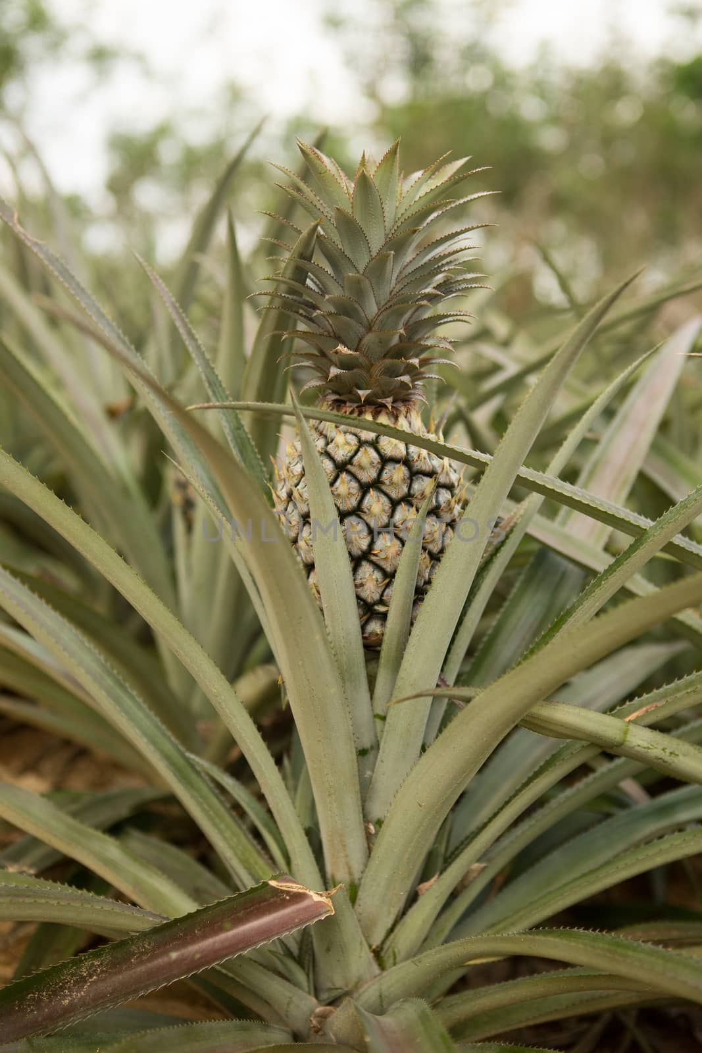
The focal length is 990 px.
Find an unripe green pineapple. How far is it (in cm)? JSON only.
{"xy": [375, 362], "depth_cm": 64.8}
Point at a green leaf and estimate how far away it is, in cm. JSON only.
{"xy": [463, 568], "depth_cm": 58.9}
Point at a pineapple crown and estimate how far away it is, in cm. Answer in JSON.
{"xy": [375, 275], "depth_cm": 64.1}
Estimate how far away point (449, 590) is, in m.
0.59
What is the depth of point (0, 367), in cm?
84.2
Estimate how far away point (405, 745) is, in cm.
62.1
